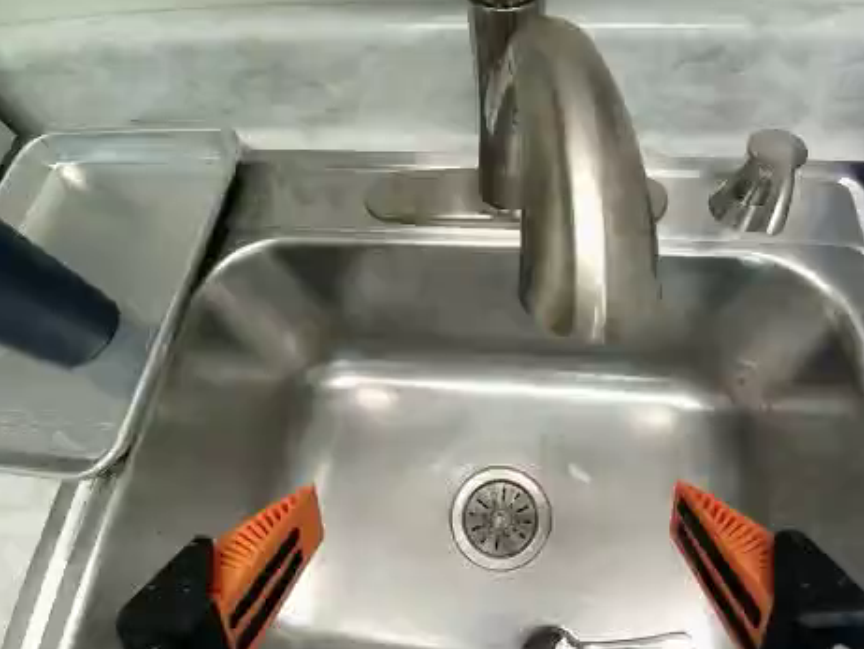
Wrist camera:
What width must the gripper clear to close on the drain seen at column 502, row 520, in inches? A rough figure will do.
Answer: 4 in
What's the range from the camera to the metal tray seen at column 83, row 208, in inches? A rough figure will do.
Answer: 17 in
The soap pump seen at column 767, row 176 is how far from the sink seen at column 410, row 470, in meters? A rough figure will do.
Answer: 0.44 m
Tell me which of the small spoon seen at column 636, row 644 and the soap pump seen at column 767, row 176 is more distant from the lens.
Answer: the small spoon
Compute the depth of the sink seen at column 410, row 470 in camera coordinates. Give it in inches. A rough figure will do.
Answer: 21 in
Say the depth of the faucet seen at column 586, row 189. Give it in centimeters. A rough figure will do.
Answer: 14 cm
